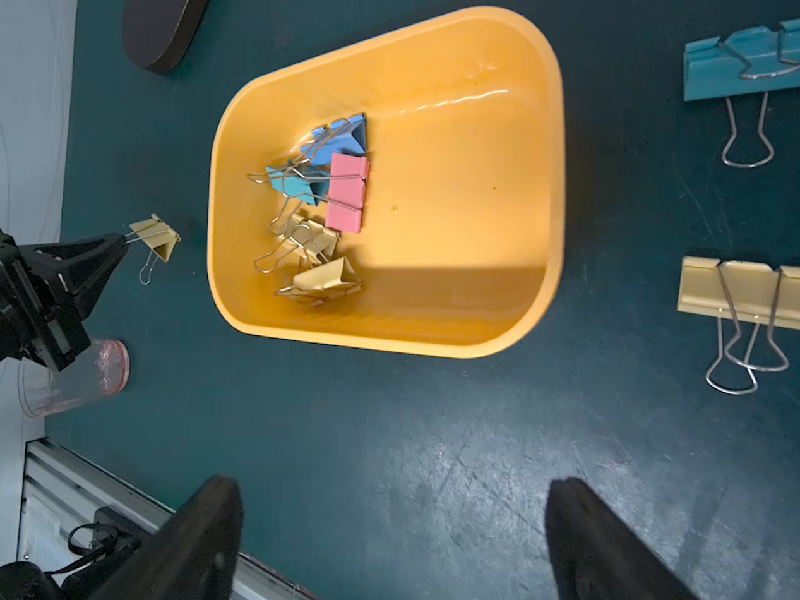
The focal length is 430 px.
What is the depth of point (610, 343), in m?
0.232
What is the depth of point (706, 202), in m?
0.214
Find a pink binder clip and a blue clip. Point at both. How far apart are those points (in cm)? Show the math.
Pink binder clip: pixel (343, 214), depth ≈ 31.2 cm
Blue clip: pixel (760, 61), depth ≈ 19.5 cm
Difference across the image ≈ 20.9 cm
Depth difference = 31.2 − 19.5 = 11.7 cm
Total distance = √(difference across the image² + depth difference²) = √(20.9² + 11.7²) = 24.0 cm
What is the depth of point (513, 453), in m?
0.253
